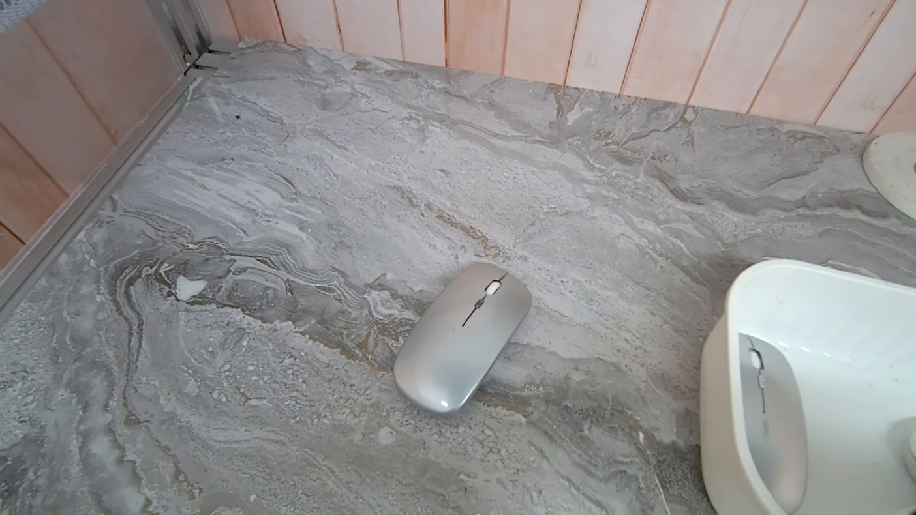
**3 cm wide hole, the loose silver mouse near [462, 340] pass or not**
No.

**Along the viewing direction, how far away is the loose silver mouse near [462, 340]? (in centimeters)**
27.2 cm.

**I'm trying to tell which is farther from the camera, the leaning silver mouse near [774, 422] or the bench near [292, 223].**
The bench.

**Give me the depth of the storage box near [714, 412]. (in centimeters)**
24.2 cm.

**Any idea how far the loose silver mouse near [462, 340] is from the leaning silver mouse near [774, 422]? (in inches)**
7.4 in.

